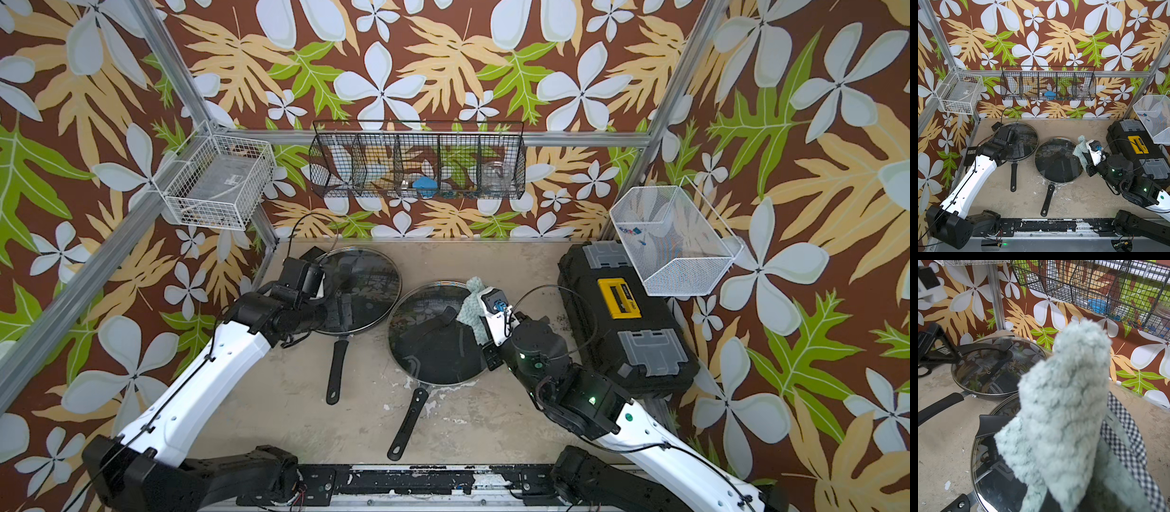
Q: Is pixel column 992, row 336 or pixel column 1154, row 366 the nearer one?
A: pixel column 1154, row 366
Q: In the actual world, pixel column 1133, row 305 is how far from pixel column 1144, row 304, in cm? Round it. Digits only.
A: 3
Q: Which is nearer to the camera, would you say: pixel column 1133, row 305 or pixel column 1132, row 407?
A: pixel column 1133, row 305
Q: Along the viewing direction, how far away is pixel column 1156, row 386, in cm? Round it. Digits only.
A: 53
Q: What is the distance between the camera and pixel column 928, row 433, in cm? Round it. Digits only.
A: 45
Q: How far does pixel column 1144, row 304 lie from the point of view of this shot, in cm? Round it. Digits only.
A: 42
